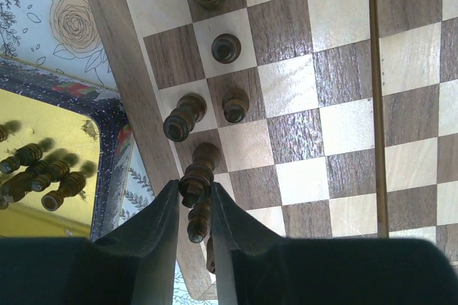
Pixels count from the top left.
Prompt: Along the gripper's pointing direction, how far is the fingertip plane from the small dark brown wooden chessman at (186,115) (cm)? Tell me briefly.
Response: About 1.7 cm.

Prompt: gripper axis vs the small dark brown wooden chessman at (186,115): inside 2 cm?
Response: No

